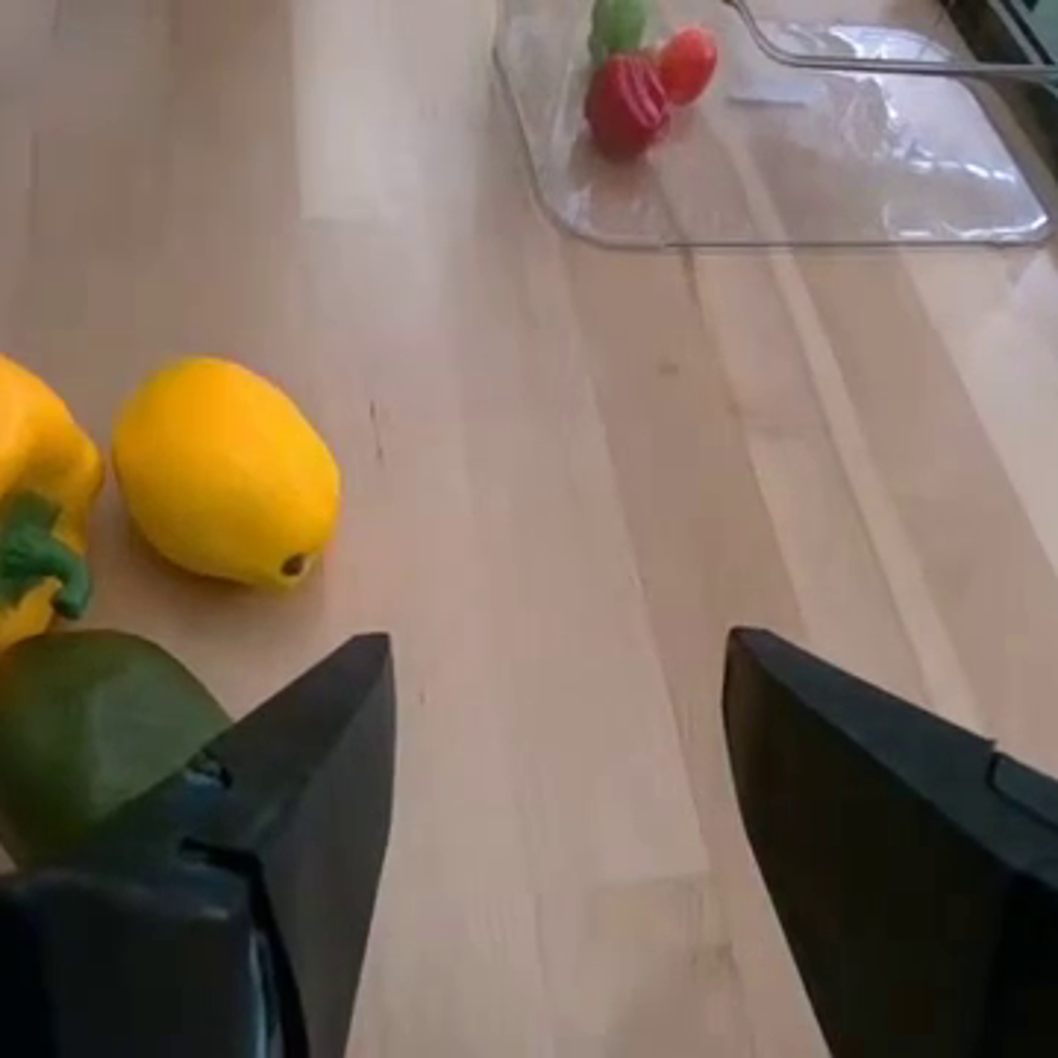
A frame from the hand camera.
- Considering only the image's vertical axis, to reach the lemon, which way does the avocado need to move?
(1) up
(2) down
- 1
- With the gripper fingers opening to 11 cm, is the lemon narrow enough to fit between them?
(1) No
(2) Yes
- 2
